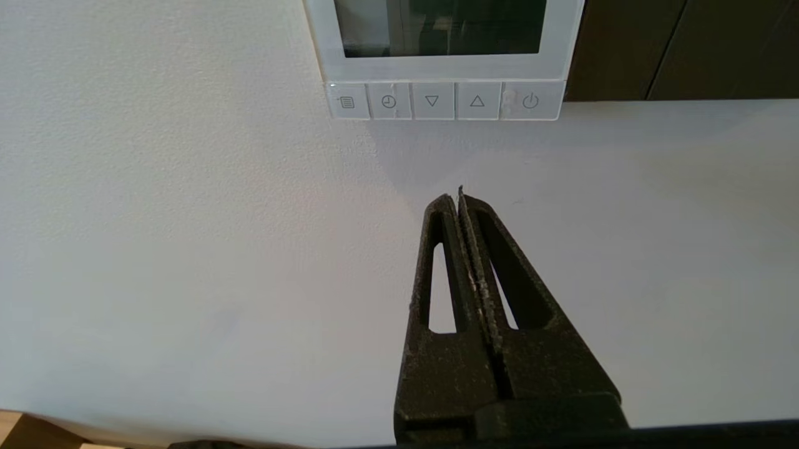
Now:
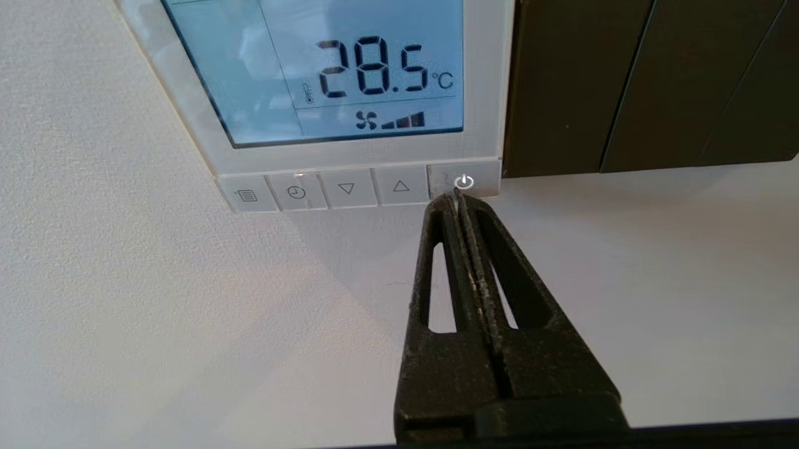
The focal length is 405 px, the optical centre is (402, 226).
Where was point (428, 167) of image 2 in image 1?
[503, 84]
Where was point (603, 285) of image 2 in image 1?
[634, 215]
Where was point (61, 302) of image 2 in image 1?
[158, 206]
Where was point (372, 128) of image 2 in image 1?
[462, 44]
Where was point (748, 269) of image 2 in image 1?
[767, 207]
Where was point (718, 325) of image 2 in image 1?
[734, 263]
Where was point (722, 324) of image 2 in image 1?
[737, 263]
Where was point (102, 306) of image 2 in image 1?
[192, 212]
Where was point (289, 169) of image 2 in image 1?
[392, 78]
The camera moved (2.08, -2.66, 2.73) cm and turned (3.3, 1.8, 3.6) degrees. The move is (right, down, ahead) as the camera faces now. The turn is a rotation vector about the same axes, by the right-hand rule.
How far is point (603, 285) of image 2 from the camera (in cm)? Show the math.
Match in image 1: (634, 215)
Lens distortion: small
With the camera's turn undone = (634, 215) rotated by (-3.3, -1.8, -3.6) degrees = (617, 224)
Shift in y = 224 − 285 = -61 px
Pixels from centre = 224 − 226 = -2 px
Depth = (focal length × move down − pixels from centre × move ahead) / shift = (405 × (-2.66) − (-2) × 2.73) / (-61) = (-1077.3 − (-5.46)) / (-61) = -1071.84 / (-61) = 17.6 cm
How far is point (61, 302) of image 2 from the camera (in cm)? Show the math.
Match in image 1: (158, 206)
Lens distortion: small
With the camera's turn undone = (158, 206) rotated by (-3.3, -1.8, -3.6) degrees = (140, 245)
Shift in x = 140 − 61 = 79 px
Pixels from centre = 140 − 402 = -262 px
Depth = (focal length × move right − pixels from centre × move ahead) / shift = (405 × 2.08 − (-262) × 2.73) / 79 = (842.4 − (-715.26)) / 79 = 1557.66 / 79 = 19.7 cm
